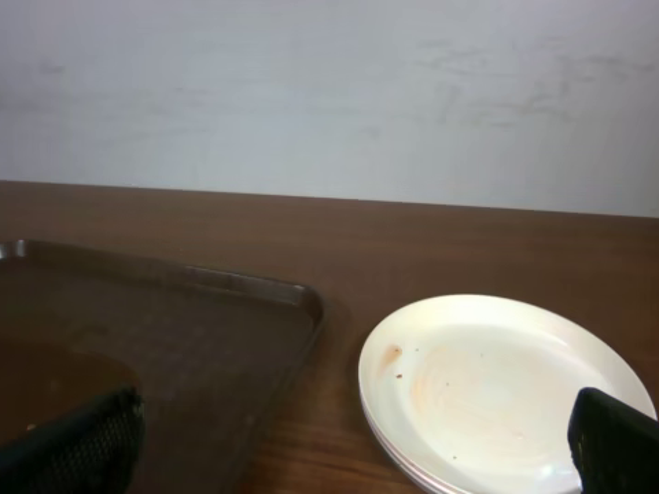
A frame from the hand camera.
In this image, the depth of the spot at (544, 354) is roughly 12.9 inches.
Of the two, the spot at (532, 412) and the spot at (54, 185), the farther is the spot at (54, 185).
The spot at (523, 471) appears at a camera distance of 9.9 inches.
Along the camera's viewing axis, the spot at (405, 121) is 22.4 inches out.
For the top plate at (503, 393) versus the spot at (55, 88), the deeper object is the spot at (55, 88).
Taking depth into account, the spot at (532, 412) and the top plate at (503, 393) are 0.9 inches apart.
The camera is separated from the spot at (181, 161) by 26.4 inches.
